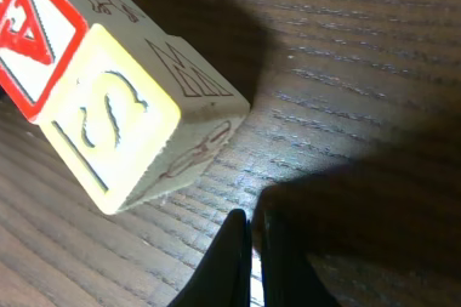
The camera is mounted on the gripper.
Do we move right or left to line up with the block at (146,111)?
left
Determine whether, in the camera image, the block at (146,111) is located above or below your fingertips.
above
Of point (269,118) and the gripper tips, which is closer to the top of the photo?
point (269,118)
